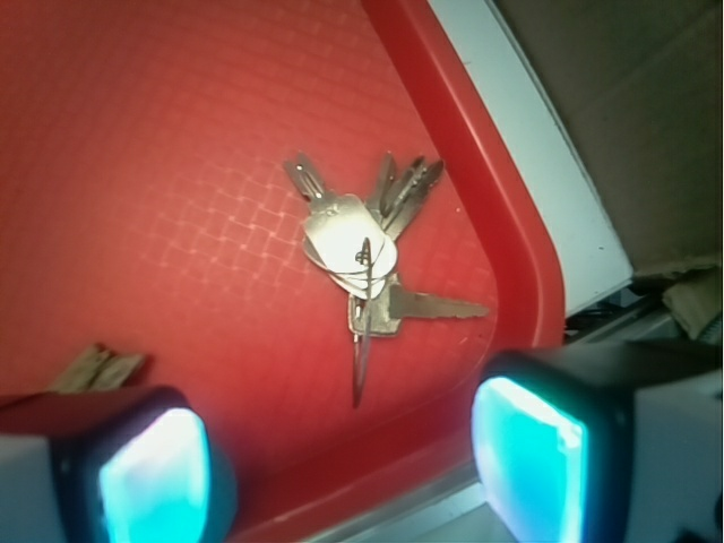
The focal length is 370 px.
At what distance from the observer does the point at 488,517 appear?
0.125 meters

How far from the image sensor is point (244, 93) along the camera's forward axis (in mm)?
140

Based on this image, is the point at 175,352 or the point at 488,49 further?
the point at 488,49

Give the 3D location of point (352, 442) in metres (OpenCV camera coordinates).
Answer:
(0.003, 0.058, 0.130)

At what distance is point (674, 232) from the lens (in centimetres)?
12.8

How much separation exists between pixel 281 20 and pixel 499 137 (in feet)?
0.321

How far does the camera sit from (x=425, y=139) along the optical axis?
5.61 inches

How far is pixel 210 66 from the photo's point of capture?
0.141m

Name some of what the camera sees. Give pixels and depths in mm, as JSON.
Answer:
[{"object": "silver keys", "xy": [356, 265], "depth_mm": 126}, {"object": "red tray", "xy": [146, 135], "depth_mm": 136}]

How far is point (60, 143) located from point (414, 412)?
166mm

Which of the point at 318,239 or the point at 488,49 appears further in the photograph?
the point at 488,49

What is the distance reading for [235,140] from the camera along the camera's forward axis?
13.8 cm

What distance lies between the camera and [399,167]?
0.462 ft

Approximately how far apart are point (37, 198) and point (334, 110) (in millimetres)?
117

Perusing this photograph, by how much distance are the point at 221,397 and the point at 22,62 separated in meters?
0.158

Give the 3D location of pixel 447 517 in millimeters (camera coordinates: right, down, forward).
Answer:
(36, 83, 124)

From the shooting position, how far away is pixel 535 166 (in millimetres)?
149
